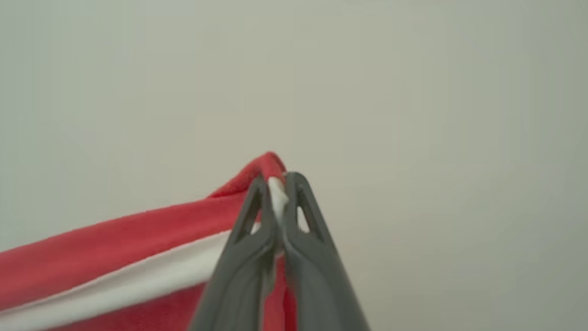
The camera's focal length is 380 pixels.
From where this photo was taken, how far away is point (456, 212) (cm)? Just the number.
36.2

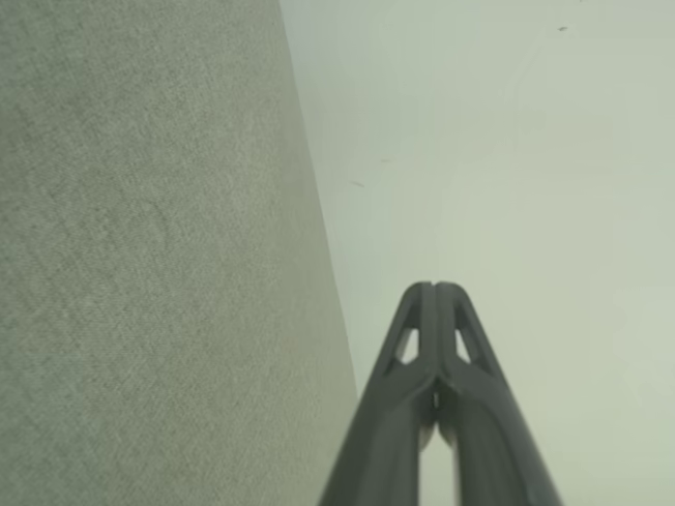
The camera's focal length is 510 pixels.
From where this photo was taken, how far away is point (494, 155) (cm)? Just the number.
56.9

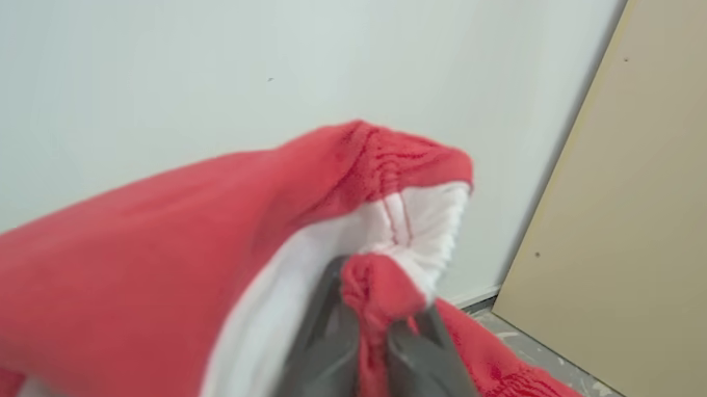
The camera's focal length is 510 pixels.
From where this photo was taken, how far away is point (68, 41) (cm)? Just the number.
44.6

